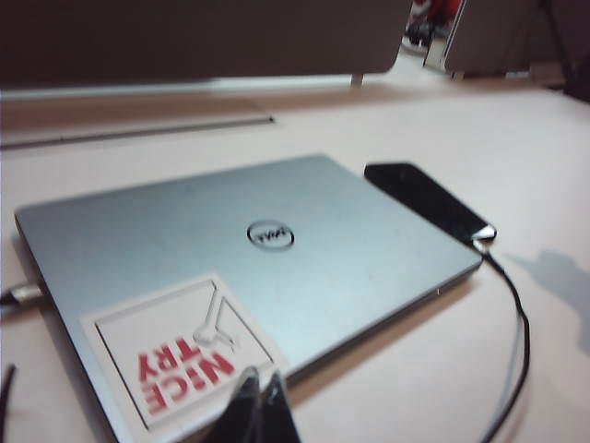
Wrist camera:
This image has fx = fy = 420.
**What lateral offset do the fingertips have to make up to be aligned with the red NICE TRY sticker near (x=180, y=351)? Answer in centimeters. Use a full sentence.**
The TCP must translate sideways to align with the red NICE TRY sticker near (x=180, y=351), by 6.3 centimeters left.

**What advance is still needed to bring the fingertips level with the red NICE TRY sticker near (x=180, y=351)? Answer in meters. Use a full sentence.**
The fingertips would come level with the red NICE TRY sticker near (x=180, y=351) after a forward move of 0.112 meters.

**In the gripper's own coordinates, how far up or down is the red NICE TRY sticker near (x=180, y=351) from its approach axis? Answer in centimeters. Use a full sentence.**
The TCP, moving up or down in the gripper's own frame to center on the red NICE TRY sticker near (x=180, y=351), needs to go 10.4 centimeters down.

